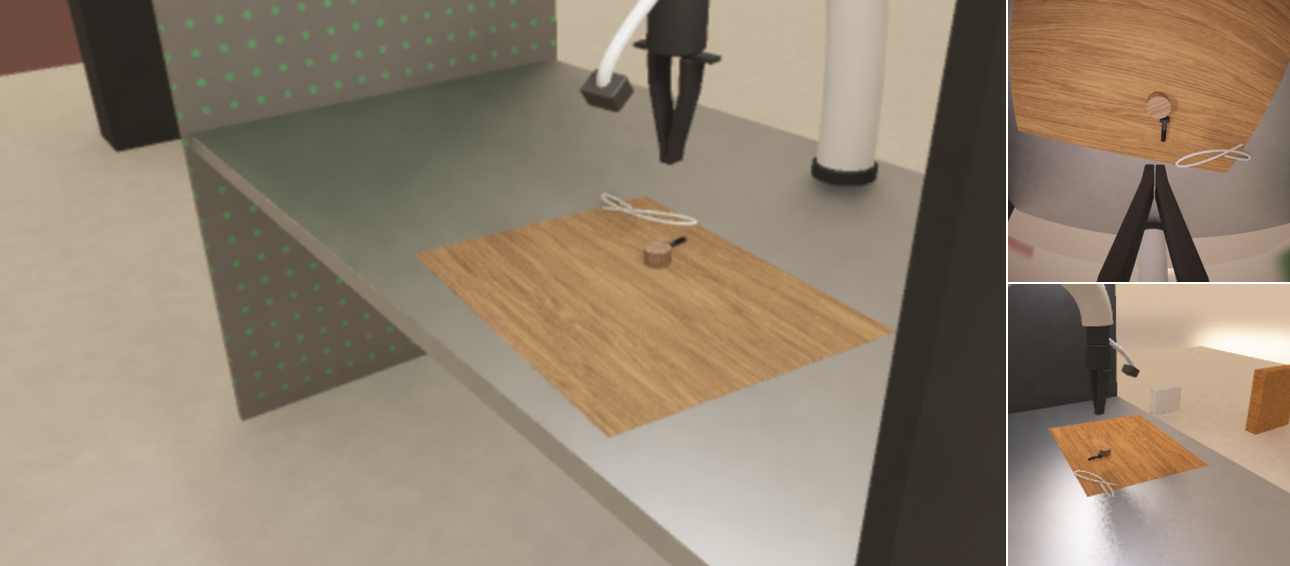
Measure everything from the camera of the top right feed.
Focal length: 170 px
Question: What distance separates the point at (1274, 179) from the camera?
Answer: The camera is 0.342 m from the point at (1274, 179).

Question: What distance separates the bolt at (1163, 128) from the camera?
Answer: The camera is 0.245 m from the bolt at (1163, 128).

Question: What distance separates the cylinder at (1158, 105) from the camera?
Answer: The camera is 0.214 m from the cylinder at (1158, 105).

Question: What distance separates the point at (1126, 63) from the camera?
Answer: The camera is 0.200 m from the point at (1126, 63).

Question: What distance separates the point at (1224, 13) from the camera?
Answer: The camera is 0.153 m from the point at (1224, 13).

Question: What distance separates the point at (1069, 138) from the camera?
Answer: The camera is 0.273 m from the point at (1069, 138).

